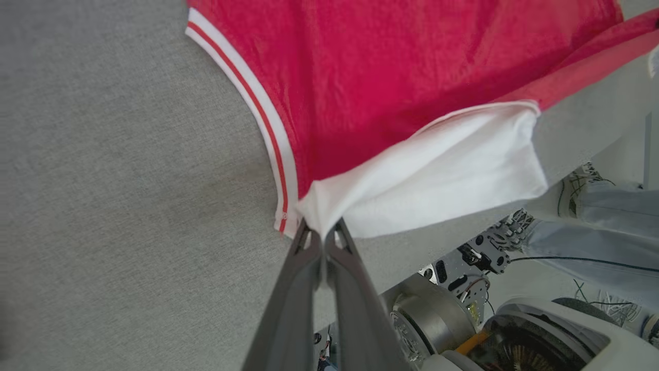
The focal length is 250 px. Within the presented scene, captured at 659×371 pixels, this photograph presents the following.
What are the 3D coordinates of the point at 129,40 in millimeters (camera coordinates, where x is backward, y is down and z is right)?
(-150, -97, -124)

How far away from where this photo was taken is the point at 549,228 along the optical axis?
70.1 cm

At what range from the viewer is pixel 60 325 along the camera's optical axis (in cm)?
16.8

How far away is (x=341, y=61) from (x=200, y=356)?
0.880 feet

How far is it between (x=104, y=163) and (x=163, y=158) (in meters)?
0.035

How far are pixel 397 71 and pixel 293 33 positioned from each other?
85mm

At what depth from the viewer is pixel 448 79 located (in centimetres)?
22.0

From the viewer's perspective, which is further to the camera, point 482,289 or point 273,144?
point 482,289

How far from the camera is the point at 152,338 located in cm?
19.4

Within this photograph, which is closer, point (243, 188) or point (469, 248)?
point (243, 188)

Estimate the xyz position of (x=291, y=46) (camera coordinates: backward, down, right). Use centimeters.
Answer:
(-17.1, -10.2, -2.6)

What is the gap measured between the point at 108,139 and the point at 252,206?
0.330 feet

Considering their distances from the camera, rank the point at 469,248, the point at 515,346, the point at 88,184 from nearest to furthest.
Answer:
the point at 88,184 → the point at 515,346 → the point at 469,248

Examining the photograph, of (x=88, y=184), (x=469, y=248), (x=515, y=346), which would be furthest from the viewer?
(x=469, y=248)

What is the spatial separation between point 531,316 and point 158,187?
42.7 centimetres

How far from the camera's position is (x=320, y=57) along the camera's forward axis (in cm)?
17.6

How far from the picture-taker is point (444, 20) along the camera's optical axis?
203 millimetres

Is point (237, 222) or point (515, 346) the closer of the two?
point (237, 222)

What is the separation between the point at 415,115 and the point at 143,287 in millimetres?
253

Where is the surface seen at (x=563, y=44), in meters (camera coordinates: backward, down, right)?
(-0.247, -0.157, 0.242)

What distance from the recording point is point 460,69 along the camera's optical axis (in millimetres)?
222

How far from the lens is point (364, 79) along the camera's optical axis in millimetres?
191

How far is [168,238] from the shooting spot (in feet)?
0.591
